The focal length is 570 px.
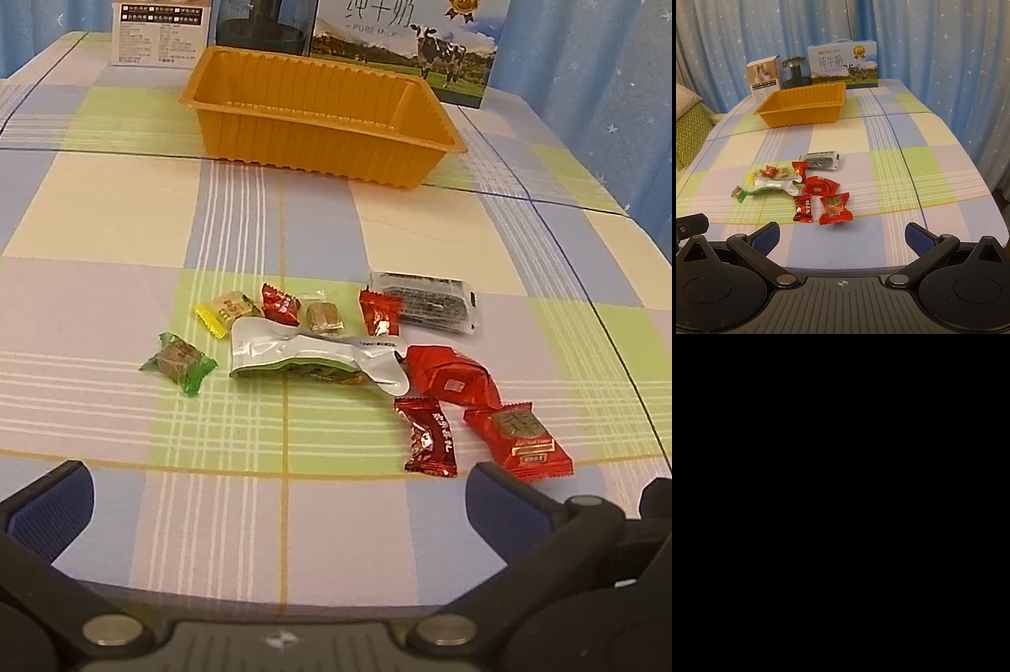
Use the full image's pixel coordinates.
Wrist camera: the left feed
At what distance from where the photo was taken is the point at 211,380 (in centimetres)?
34.7

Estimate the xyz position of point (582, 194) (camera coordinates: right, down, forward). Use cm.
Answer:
(31.6, -17.6, 66.3)

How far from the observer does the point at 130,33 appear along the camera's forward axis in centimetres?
65.2

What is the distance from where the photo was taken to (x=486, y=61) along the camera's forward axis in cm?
75.5

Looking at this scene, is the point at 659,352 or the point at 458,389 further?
the point at 659,352

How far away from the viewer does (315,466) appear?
1.051ft

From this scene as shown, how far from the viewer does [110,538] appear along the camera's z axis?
260 millimetres

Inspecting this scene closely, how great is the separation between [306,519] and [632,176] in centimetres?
102.5

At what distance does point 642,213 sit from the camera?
3.547ft

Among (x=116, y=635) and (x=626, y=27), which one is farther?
(x=626, y=27)

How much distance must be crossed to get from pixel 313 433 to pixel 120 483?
0.381 ft

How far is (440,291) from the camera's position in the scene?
424mm

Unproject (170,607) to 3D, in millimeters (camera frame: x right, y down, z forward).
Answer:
(-76, 131, 242)

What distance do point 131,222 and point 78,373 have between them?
164 mm

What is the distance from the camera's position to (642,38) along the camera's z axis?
83.1 cm

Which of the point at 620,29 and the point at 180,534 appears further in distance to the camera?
the point at 620,29

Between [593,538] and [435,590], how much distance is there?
222 mm
